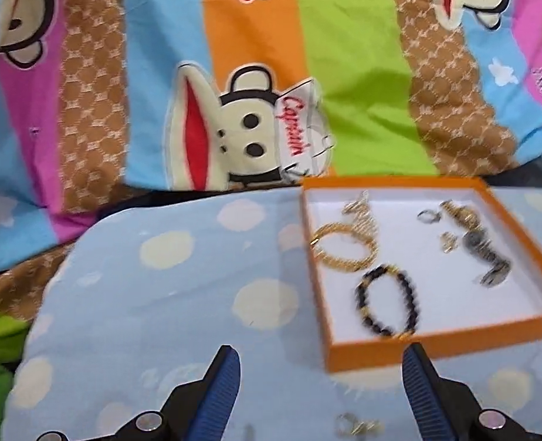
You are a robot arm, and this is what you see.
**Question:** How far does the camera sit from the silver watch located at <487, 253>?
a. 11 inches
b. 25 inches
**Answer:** a

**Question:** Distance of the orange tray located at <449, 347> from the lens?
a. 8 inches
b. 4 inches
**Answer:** a

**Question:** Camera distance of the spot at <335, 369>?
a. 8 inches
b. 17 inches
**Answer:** a

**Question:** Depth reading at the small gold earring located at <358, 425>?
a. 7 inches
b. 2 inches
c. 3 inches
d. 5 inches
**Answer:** a

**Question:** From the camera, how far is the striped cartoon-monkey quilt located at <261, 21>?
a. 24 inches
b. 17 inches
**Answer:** b

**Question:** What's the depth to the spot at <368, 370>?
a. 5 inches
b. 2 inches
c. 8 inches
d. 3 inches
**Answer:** c

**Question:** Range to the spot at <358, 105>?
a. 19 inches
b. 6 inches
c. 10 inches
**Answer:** a

